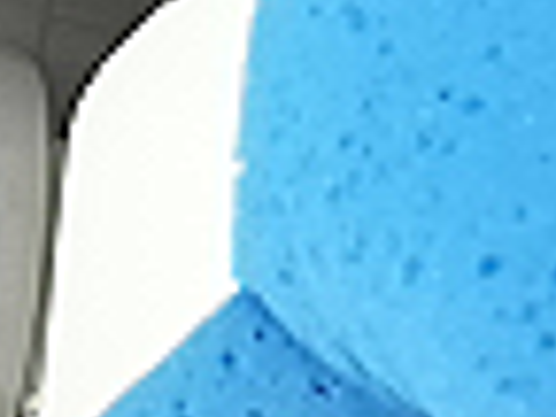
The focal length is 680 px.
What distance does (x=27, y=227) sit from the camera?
50.7cm

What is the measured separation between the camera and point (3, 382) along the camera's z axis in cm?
51.8

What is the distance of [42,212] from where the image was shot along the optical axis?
0.51m

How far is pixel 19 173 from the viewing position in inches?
19.89

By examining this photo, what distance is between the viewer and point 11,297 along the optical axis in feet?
1.66

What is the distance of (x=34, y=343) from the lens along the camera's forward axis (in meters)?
0.53

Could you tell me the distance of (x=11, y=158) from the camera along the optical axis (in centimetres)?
50.4
